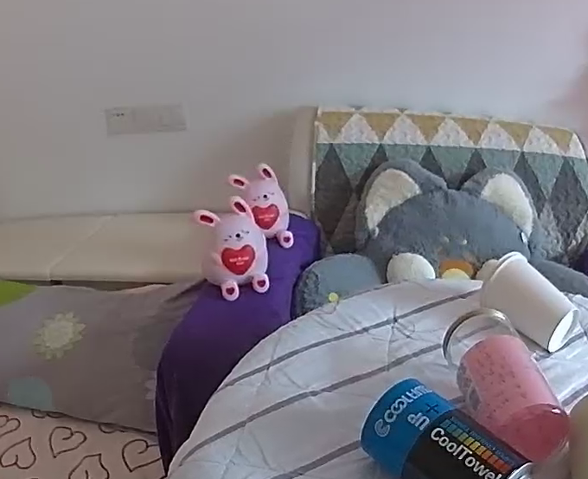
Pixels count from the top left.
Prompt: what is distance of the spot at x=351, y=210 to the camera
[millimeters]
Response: 1191 mm

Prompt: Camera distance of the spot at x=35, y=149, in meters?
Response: 1.59 m

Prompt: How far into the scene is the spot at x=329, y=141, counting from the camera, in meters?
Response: 1.23 m

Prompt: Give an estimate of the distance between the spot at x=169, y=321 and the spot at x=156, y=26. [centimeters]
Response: 85 cm

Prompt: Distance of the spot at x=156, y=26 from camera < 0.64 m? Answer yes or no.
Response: no

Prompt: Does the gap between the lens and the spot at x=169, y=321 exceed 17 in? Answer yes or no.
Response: yes

